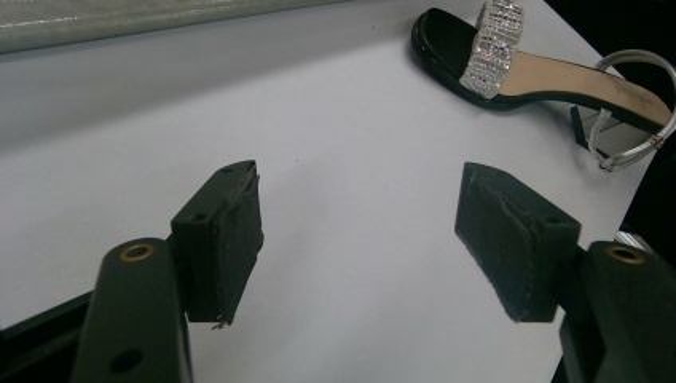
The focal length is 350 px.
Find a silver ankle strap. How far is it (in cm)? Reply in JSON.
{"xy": [501, 16], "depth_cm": 26.7}
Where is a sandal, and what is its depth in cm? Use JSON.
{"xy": [501, 77], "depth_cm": 26.0}
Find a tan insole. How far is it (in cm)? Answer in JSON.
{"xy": [538, 74], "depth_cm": 29.2}
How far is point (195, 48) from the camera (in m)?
0.191
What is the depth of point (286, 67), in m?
0.212
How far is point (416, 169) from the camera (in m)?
0.215
